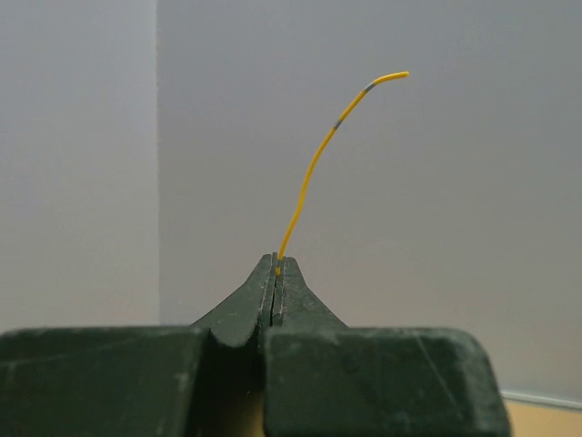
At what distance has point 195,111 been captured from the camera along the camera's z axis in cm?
56.9

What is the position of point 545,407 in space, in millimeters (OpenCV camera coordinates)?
(520, 379, 729)

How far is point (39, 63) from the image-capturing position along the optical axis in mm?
319

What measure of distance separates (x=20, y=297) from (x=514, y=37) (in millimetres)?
691

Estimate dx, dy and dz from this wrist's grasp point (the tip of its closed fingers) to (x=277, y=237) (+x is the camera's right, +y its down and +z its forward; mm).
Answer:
(-23, 8, 497)

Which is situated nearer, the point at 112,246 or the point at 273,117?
the point at 112,246

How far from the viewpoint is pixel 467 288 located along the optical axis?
66.8 centimetres

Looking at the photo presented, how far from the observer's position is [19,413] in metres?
0.030

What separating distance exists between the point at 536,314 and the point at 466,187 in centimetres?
31.0

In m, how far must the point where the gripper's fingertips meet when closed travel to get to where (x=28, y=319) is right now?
0.332

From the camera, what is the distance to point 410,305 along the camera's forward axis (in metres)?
0.689

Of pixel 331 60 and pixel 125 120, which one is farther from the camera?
pixel 331 60

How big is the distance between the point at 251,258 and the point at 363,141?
0.949 ft

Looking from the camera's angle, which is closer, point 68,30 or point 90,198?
point 68,30

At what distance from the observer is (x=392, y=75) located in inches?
20.74

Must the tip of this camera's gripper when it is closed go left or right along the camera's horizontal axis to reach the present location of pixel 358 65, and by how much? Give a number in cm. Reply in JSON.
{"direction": "right", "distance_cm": 10.4}

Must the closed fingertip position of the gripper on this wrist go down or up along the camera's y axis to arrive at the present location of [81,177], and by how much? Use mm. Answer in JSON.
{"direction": "up", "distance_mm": 69}

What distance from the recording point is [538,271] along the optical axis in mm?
647

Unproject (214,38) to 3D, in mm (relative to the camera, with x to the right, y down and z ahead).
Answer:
(-119, -277, 529)

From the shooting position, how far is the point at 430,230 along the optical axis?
628 mm

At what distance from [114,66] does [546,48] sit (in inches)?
23.53

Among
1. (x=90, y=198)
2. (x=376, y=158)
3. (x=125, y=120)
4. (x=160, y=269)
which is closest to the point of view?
(x=90, y=198)

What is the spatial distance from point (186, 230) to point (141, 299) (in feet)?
0.468

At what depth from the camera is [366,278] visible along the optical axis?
67.1cm

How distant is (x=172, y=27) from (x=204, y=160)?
0.664 ft

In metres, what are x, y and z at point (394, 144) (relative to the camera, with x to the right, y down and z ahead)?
(0.163, -0.128, 0.574)

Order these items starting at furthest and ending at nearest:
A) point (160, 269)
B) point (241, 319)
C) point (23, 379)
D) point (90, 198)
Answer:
point (160, 269), point (90, 198), point (241, 319), point (23, 379)
